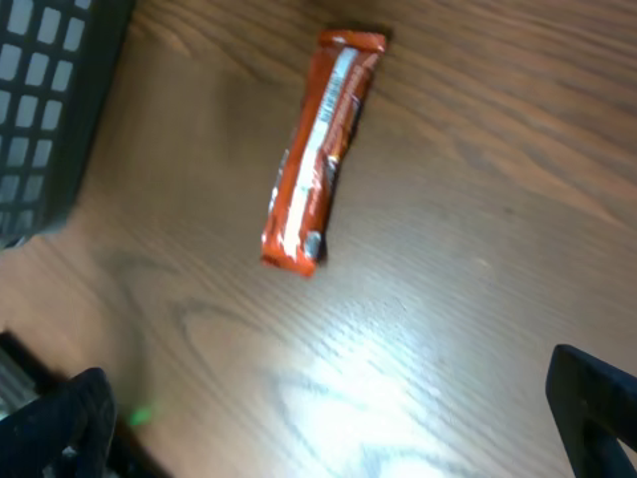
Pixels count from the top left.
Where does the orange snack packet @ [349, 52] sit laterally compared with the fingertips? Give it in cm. 2.0 centimeters right
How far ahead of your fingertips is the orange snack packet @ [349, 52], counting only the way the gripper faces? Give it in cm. 24.3 centimeters
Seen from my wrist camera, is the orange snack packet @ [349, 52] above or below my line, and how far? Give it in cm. 6.4 centimeters up
